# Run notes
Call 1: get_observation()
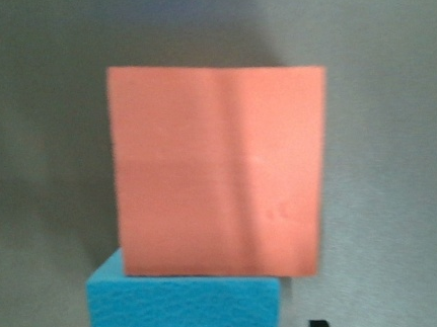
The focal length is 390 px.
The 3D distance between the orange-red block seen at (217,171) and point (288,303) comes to 9.3 centimetres.
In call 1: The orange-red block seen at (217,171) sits 11.3 centimetres from the camera.
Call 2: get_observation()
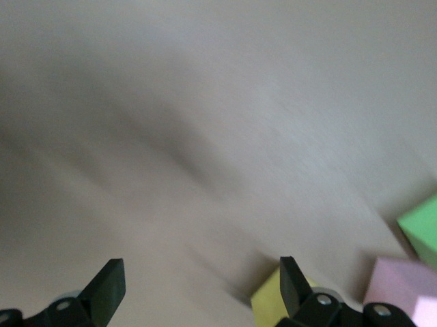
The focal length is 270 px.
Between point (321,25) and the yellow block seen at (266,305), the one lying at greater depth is the yellow block seen at (266,305).
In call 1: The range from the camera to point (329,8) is 15.9 centimetres.
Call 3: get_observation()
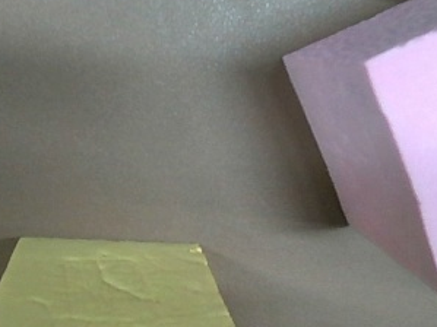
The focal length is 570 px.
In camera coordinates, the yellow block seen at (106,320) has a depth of 12.9 centimetres.
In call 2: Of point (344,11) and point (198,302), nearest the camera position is point (344,11).
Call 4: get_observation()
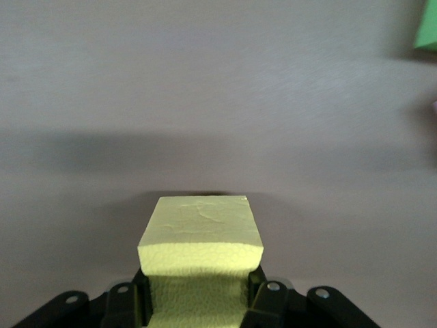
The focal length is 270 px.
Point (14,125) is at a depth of 19.5 centimetres.
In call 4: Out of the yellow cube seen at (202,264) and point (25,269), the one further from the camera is point (25,269).
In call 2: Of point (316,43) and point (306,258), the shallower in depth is point (316,43).
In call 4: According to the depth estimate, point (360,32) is 18.9 centimetres from the camera.
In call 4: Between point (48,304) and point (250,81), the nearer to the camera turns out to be point (48,304).
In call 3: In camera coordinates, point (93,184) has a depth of 17.5 centimetres.
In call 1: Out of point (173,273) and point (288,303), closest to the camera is point (173,273).
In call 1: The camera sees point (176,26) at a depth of 16.5 centimetres.
